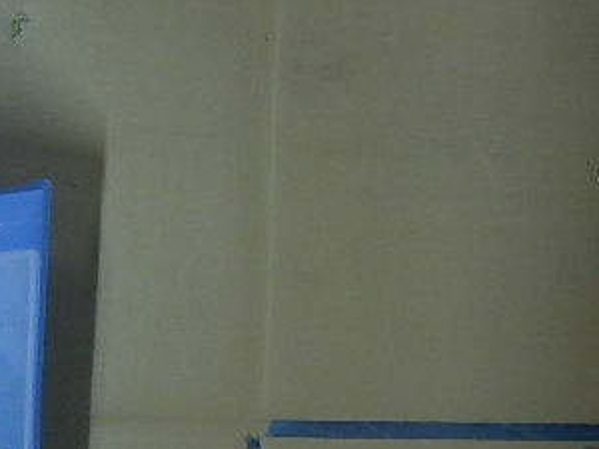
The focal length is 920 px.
Q: Work out how far the spot at pixel x=598, y=32 is from the camera's viewpoint. (in centimeters)
A: 44.3
Q: Camera distance of the spot at pixel x=268, y=244, in centimeters?
A: 46.2
Q: What is the true 3D distance from the spot at pixel x=598, y=32 to the spot at pixel x=268, y=244, in centimeters?
A: 18.7
Q: I'd like to know the distance between the spot at pixel x=420, y=82 and the spot at pixel x=144, y=428. (in centimeters)
A: 22.6
Q: What's the depth of the spot at pixel x=342, y=212 in this frame, in centimeters?
A: 46.0
